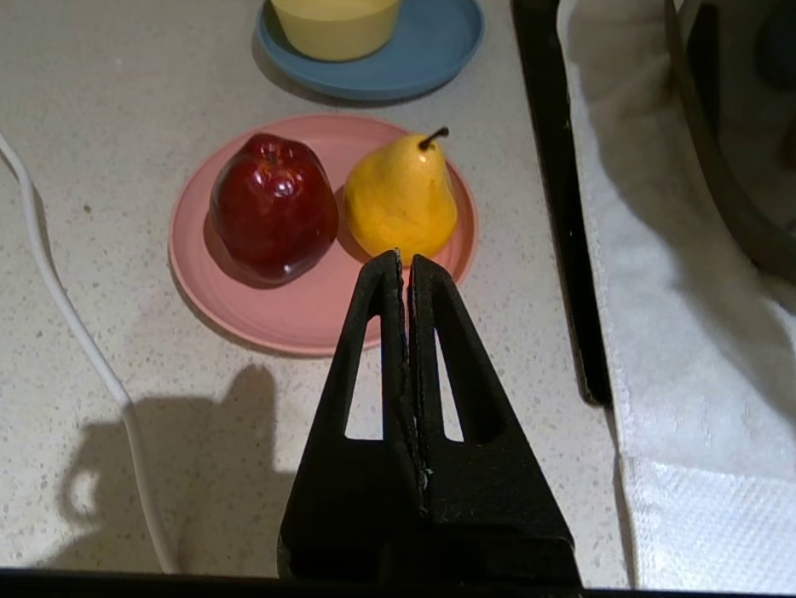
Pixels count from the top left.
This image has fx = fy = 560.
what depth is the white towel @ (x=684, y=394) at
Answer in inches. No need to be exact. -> 12 inches.
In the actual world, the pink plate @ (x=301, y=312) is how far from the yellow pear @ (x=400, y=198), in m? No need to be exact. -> 0.09 metres.
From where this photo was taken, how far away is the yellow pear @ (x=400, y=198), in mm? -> 313 millimetres.
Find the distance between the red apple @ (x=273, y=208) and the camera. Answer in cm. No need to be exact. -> 30 centimetres.
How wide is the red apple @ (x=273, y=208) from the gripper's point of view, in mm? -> 76 millimetres.
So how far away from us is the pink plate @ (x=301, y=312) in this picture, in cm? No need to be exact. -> 35 centimetres.
